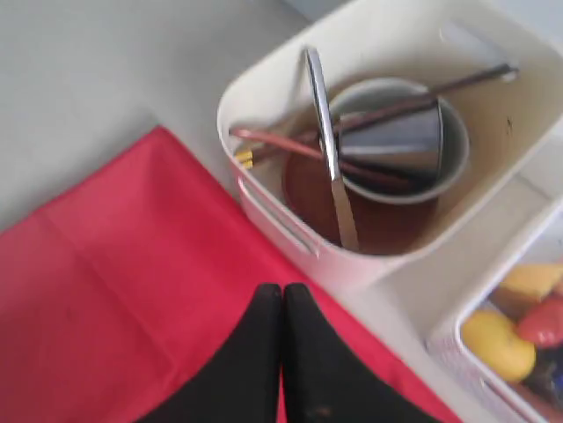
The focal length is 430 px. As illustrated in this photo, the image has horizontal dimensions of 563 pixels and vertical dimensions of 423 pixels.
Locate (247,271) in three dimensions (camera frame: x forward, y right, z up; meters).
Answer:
(0.379, -0.028, -0.067)

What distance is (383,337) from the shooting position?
0.38m

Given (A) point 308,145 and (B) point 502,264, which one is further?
(A) point 308,145

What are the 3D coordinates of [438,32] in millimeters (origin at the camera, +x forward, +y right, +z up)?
(397, 144, 147)

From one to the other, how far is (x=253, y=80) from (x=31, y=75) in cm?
29.9

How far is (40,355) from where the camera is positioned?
13.79 inches

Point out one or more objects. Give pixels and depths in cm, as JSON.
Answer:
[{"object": "steel cup", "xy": [401, 140], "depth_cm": 34.6}, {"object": "white bowl", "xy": [374, 85], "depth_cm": 37.5}, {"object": "steel knife", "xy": [326, 149], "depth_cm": 34.7}, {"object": "brown plate", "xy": [386, 227], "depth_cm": 36.9}, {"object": "lemon", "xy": [497, 344], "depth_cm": 31.9}, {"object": "wooden spoon", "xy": [268, 138], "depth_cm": 35.0}]

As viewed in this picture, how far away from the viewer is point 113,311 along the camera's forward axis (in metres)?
0.36

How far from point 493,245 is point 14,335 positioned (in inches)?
16.64

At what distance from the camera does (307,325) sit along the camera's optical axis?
0.09 meters

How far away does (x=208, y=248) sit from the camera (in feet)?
1.27

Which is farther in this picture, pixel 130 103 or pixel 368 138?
pixel 130 103

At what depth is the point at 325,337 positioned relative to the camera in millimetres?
88

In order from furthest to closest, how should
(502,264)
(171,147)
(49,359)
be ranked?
1. (171,147)
2. (49,359)
3. (502,264)

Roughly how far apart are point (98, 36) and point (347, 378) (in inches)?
20.61

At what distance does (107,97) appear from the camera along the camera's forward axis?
18.26 inches

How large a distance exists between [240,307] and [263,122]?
0.518ft

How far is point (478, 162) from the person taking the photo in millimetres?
418
